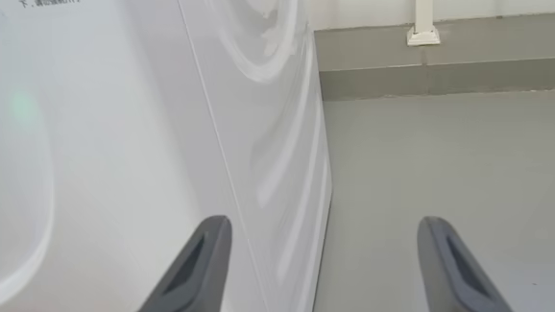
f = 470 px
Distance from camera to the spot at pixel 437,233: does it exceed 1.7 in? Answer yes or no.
Yes
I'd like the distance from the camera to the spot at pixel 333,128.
92.2 cm
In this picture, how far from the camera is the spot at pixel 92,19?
20.4 cm
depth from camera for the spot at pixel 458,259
8.5 cm
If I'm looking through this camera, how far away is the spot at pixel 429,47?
98.7 cm
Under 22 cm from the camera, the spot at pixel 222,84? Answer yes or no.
No
